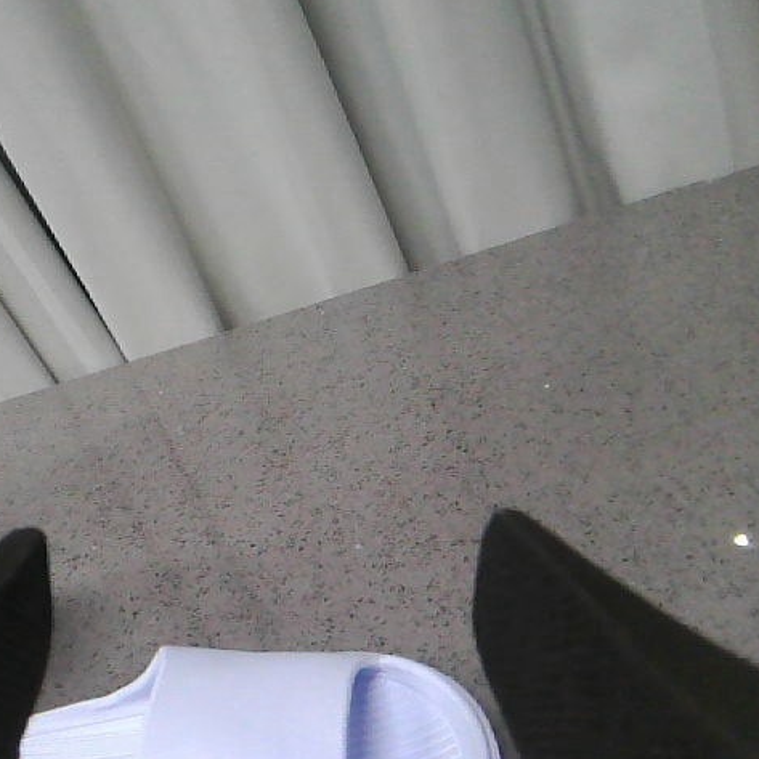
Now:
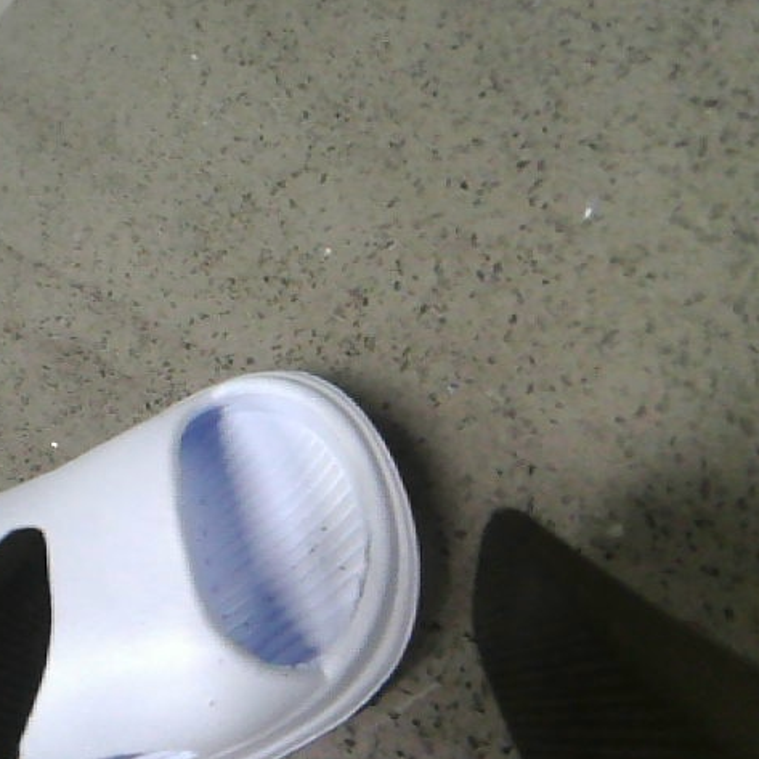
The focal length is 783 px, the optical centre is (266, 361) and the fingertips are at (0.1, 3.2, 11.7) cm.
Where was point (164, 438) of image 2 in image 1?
[344, 672]
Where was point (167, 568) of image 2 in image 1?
[328, 756]
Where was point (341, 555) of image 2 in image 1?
out of view
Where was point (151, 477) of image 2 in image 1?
[330, 692]
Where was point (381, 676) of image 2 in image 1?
out of view
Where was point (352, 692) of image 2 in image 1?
out of view
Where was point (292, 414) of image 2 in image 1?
[435, 700]
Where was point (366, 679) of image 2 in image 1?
out of view
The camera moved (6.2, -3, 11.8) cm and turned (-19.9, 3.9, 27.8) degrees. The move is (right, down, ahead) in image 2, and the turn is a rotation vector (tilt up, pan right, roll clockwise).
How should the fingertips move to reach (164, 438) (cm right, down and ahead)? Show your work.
In image 1: (344, 672)
Lens distortion: small
Without the rotation = (344, 672) rotated by (19.9, -3.9, -27.8) degrees = (353, 340)
Parallax in x = 353 - 164 = 189 px
Pixels from centre = 353 - 266 = 87 px
Depth = (focal length * move right - pixels from centre * move ahead) / parallax = (783 * 6.2 - 87 * 11.8) / 189 = (4854.6 - 1026.6) / 189 = 3828 / 189 = 20.3 cm
Right of the camera = (x - centre x) * depth / focal length = (164 - 266) * 20.3 / 783 = -2.6 cm
Down from the camera = (y - centre y) * depth / focal length = (438 - 361) * 20.3 / 783 = 2.0 cm
Offset = (right, down, depth) - fingertips = (-2.6, 2.0, 20.3) - (0.1, 3.2, 11.7) = (-2.7, -1.2, 8.6) cm
Between the fingers? no
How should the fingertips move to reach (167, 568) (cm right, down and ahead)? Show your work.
In image 1: (328, 756)
Lens distortion: small
Without the rotation = (328, 756) rotated by (19.9, -3.9, -27.8) degrees = (371, 410)
Parallax in x = 371 - 167 = 204 px
Pixels from centre = 371 - 266 = 105 px
Depth = (focal length * move right - pixels from centre * move ahead) / parallax = (783 * 6.2 - 105 * 11.8) / 204 = (4854.6 - 1239) / 204 = 3615.6 / 204 = 17.7 cm
Right of the camera = (x - centre x) * depth / focal length = (167 - 266) * 17.7 / 783 = -2.2 cm
Down from the camera = (y - centre y) * depth / focal length = (568 - 361) * 17.7 / 783 = 4.7 cm
Offset = (right, down, depth) - fingertips = (-2.2, 4.7, 17.7) - (0.1, 3.2, 11.7) = (-2.3, 1.5, 6.0) cm
Between the fingers? no
